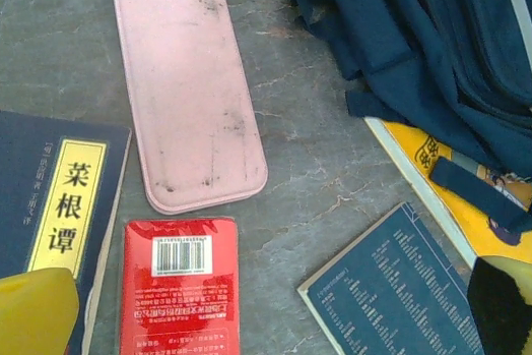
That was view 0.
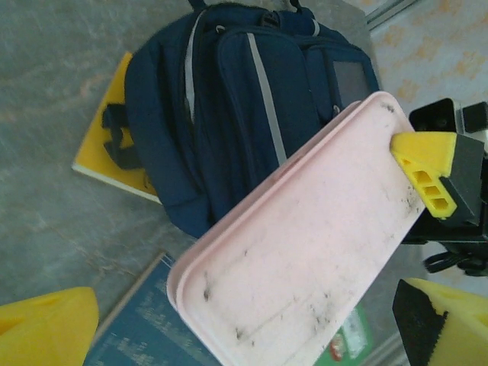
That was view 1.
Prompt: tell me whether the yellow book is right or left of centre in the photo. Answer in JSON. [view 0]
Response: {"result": "right"}

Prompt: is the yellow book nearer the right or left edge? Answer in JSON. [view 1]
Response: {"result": "left"}

